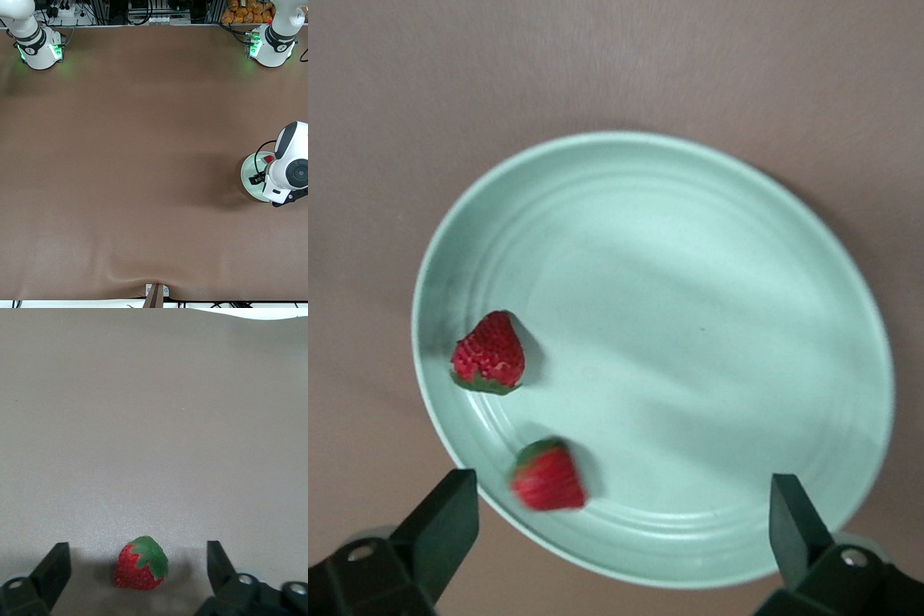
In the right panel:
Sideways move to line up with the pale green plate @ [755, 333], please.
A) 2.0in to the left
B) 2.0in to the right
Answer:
B)
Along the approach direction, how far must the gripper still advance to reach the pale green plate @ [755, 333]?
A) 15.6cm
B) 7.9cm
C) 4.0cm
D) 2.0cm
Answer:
C)
